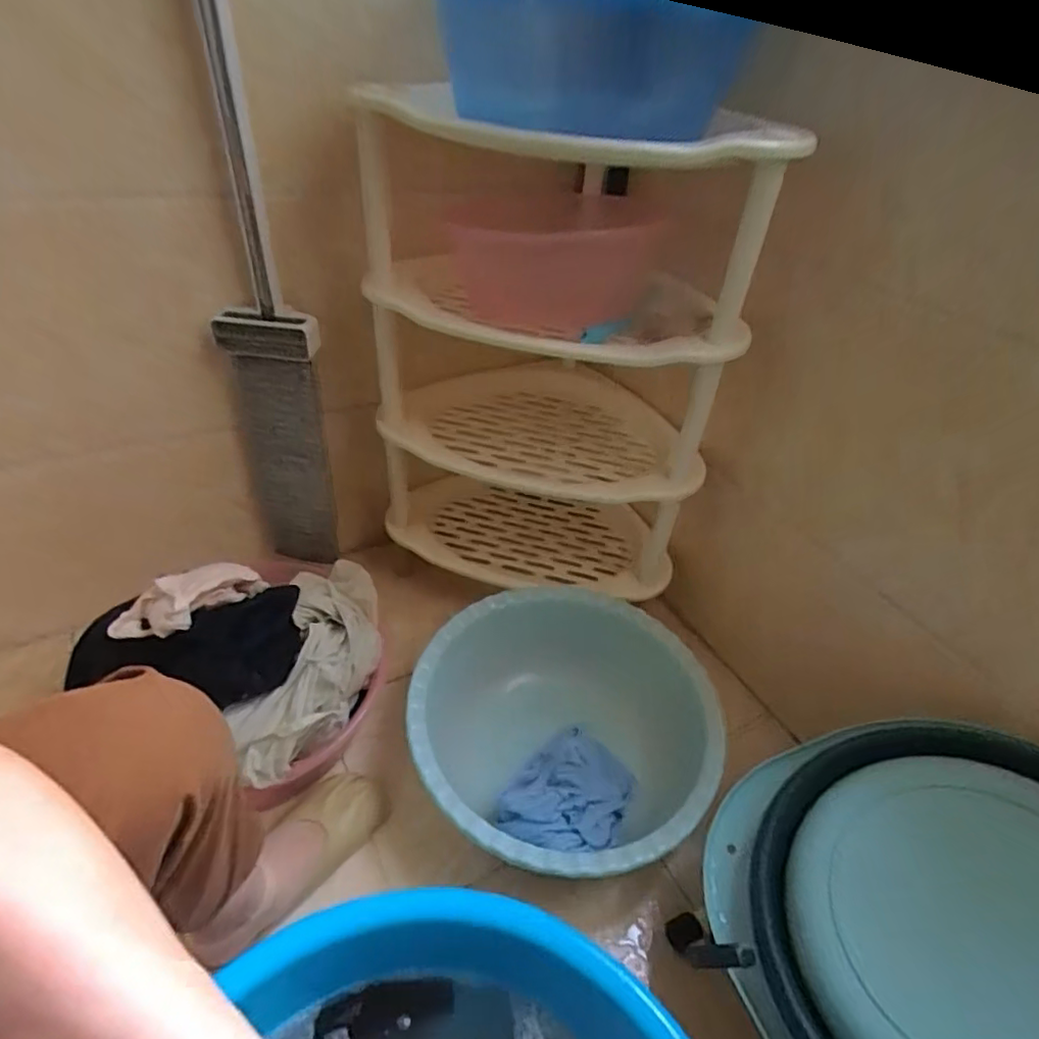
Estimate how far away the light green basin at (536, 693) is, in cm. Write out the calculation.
Endpoints: (406, 734), (726, 734)
True span ≈ 41.4 cm
Apparent span = 726 - 406 = 320 px
Focal length ≈ 610 px
Distance from the camera = focal length · true span / apparent span = 610 · 41.4 / 320 = 78.9 cm
